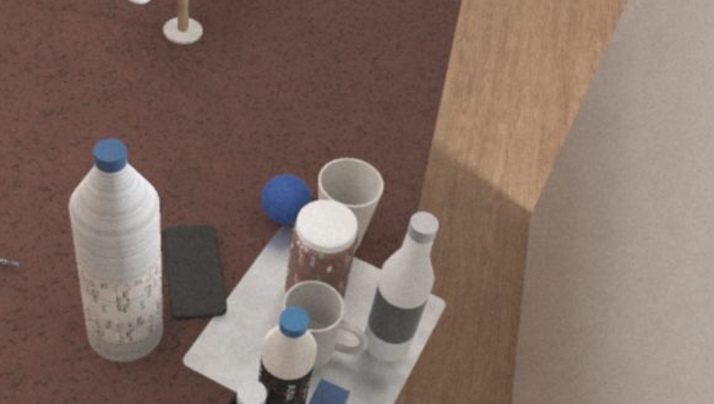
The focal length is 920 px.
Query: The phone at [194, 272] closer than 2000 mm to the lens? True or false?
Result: true
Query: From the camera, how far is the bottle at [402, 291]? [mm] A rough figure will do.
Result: roughly 1010 mm
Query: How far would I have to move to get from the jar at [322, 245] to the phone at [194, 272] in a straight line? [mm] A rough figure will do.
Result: roughly 202 mm
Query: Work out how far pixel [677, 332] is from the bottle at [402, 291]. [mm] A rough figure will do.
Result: roughly 340 mm
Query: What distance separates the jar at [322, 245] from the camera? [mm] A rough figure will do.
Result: roughly 1042 mm
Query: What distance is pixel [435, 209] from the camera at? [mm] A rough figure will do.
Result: roughly 2279 mm
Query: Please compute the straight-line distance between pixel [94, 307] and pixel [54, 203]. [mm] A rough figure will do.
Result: roughly 264 mm
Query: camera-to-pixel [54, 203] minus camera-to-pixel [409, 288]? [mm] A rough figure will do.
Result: roughly 192 mm
